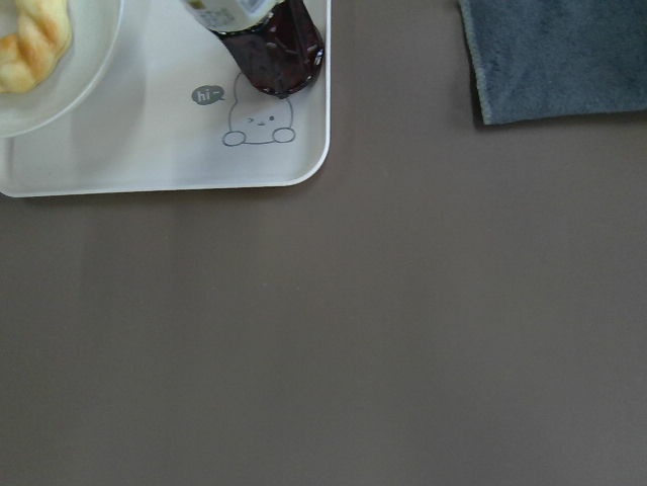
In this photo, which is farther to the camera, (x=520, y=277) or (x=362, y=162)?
(x=362, y=162)

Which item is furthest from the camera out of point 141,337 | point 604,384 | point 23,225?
point 23,225

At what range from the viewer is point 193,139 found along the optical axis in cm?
38.4

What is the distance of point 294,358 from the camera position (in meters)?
0.353

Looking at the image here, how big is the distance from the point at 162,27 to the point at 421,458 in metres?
0.400

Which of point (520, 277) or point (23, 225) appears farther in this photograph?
point (23, 225)

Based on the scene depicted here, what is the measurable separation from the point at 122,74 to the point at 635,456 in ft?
1.580

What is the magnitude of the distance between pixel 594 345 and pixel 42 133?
1.562ft

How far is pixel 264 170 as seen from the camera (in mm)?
367

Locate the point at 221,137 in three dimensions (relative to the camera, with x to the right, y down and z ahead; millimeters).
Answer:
(-83, -84, 378)

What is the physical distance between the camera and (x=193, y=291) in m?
0.376

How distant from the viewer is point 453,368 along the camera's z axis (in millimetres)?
328

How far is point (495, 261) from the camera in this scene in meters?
0.326

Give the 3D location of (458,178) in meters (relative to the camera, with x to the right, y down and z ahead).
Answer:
(0.097, -0.045, 0.336)

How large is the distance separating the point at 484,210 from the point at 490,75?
3.80 inches

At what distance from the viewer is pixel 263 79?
342 mm

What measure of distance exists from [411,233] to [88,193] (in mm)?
279

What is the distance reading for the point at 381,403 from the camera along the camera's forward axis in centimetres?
33.7

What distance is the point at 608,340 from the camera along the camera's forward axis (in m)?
0.307

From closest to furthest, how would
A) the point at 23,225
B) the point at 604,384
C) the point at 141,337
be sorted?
the point at 604,384 → the point at 141,337 → the point at 23,225

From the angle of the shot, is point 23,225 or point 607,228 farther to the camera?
point 23,225

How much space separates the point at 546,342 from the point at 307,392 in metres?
0.172

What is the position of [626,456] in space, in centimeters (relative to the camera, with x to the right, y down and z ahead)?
(19.6, 13.9, 30.0)
